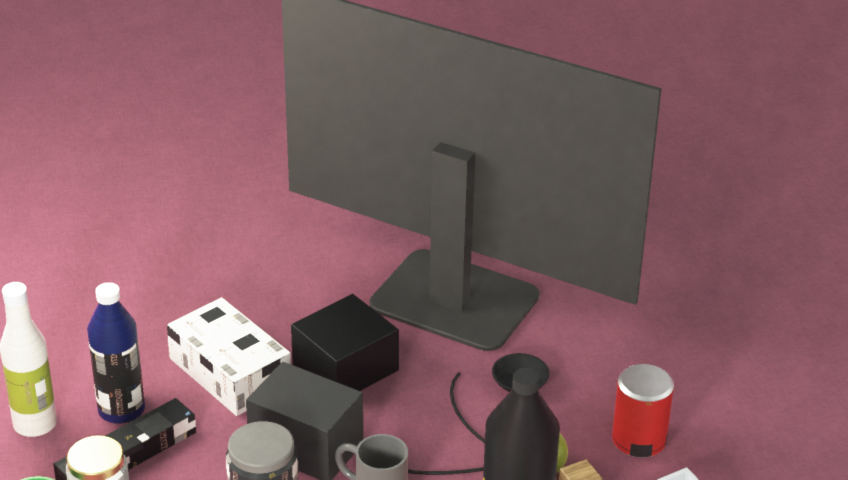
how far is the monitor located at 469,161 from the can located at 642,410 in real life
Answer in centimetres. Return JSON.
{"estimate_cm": 42}

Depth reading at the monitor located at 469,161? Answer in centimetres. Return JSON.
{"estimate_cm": 245}

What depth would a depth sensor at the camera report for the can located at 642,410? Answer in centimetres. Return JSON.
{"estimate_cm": 232}

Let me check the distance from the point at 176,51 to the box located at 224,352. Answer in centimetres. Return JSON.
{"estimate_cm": 94}

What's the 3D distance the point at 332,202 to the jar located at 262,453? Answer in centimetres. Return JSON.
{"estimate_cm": 57}

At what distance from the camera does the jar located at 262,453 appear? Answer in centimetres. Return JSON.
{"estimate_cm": 218}

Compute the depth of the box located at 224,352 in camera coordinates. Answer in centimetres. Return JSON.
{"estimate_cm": 244}

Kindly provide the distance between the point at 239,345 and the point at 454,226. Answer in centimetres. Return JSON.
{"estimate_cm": 35}

